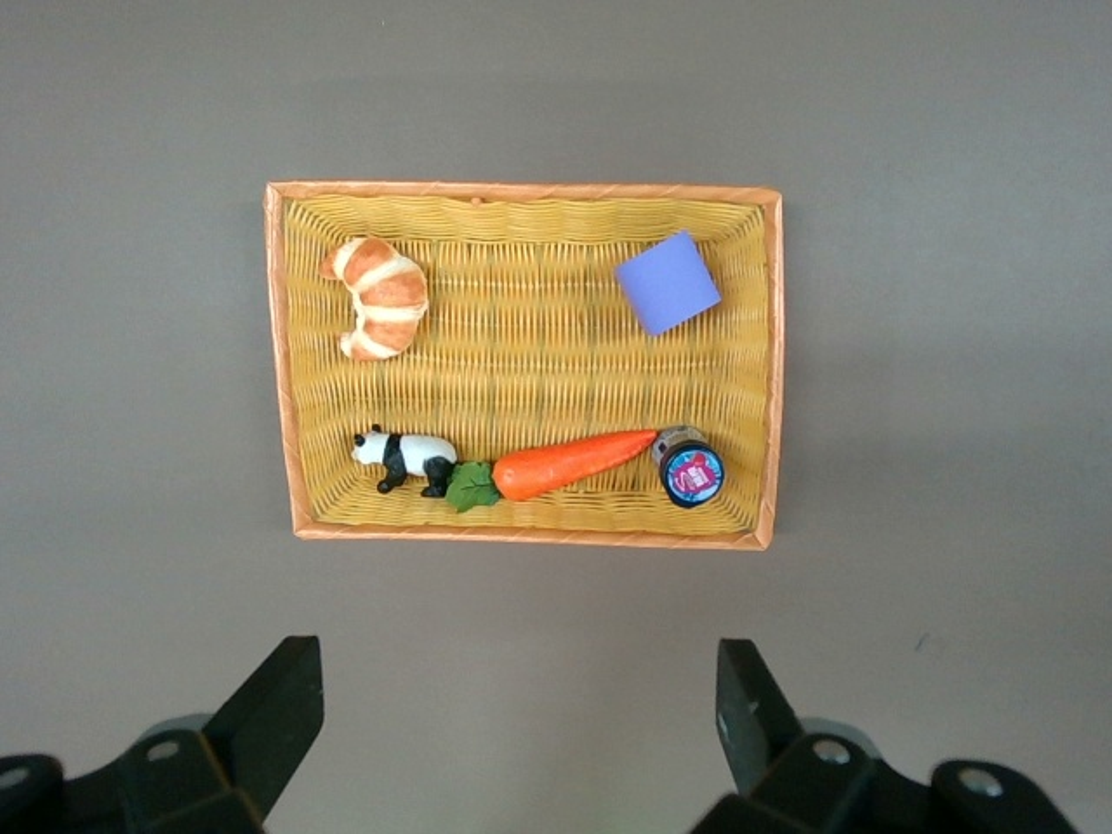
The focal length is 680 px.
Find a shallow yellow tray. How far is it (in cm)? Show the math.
Position in the image: (530, 355)
Edges: (277, 362), (781, 367)
Size in the image = √((781 - 277)² + (367 - 362)²) = 504 px
Real size ≈ 39.7 cm
Depth = focal length · real size / size in the image = 680 · 39.7 / 504 = 53.6 cm
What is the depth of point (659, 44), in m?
0.545
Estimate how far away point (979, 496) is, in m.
0.599
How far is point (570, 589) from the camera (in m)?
0.624
